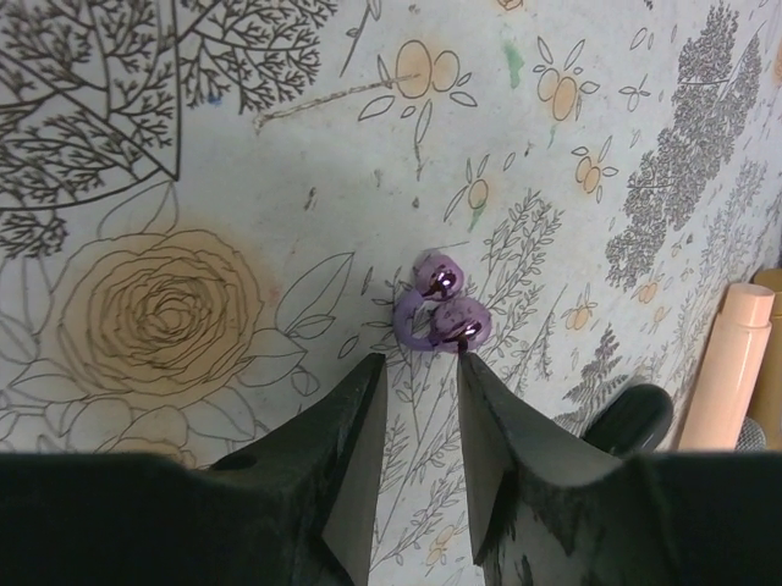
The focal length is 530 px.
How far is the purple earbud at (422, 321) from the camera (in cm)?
15.3
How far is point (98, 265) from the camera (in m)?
0.095
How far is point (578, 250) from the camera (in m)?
0.201
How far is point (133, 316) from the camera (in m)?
0.102
